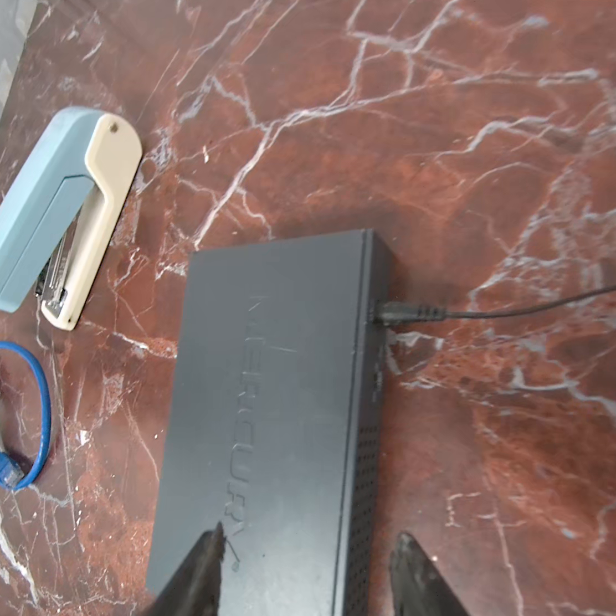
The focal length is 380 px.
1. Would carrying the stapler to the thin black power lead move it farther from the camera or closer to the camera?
Closer.
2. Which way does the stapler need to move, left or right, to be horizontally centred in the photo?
Right.
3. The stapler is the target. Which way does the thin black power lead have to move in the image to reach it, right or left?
Left.
